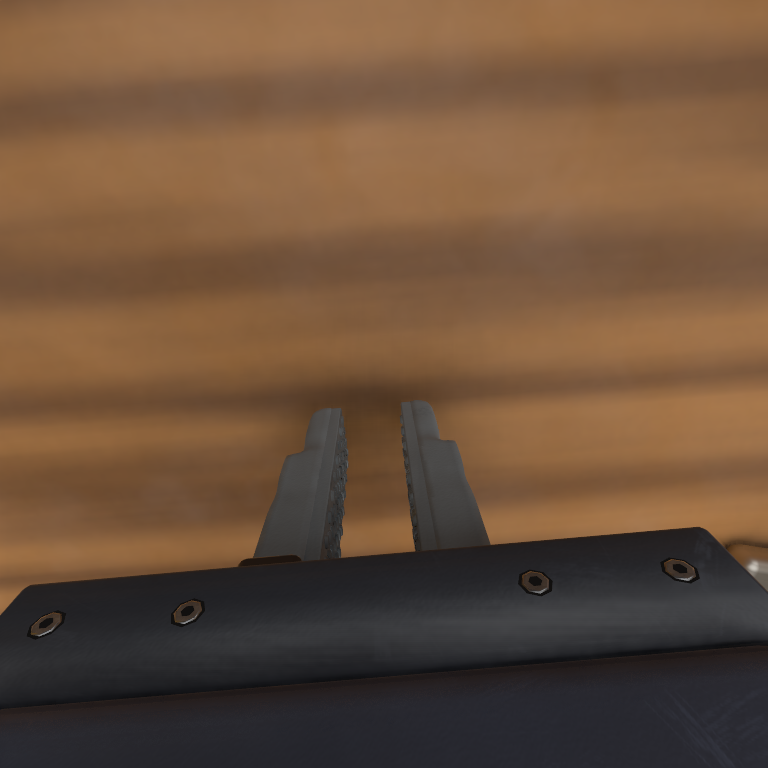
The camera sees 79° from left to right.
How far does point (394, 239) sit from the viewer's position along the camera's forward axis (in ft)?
0.497

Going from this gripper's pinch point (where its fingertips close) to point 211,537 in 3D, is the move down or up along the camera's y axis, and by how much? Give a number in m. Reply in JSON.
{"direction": "down", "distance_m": 0.048}

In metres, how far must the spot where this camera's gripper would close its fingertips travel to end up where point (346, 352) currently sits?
0.029

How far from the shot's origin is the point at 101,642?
0.209ft

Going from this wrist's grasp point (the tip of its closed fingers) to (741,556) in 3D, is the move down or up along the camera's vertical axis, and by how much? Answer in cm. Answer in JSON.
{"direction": "down", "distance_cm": 5.7}

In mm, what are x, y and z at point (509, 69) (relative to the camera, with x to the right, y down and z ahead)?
(37, -92, 135)

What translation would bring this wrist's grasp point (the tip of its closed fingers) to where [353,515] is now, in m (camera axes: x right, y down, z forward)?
(-0.009, 0.039, 0.029)

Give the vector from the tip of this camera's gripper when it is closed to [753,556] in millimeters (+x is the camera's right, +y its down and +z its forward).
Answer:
(158, 56, 30)

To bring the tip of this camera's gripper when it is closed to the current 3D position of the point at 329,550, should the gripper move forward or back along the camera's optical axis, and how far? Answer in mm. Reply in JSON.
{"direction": "back", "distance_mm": 60}

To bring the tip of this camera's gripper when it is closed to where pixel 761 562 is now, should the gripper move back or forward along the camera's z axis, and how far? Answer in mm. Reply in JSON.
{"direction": "forward", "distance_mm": 29}

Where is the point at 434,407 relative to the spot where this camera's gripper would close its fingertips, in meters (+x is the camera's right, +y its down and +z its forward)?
(0.023, -0.007, 0.012)

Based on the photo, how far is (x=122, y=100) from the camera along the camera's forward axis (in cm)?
13.5

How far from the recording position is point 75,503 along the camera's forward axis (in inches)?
7.31

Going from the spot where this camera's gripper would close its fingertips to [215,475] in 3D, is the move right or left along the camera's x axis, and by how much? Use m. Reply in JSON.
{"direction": "left", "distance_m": 0.063}

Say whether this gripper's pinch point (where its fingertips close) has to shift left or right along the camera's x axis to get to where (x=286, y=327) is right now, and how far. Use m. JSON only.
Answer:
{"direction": "left", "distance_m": 0.030}

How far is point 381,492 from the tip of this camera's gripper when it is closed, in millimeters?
38

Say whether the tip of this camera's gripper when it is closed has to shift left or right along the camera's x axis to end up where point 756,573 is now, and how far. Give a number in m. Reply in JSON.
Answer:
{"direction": "right", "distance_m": 0.158}
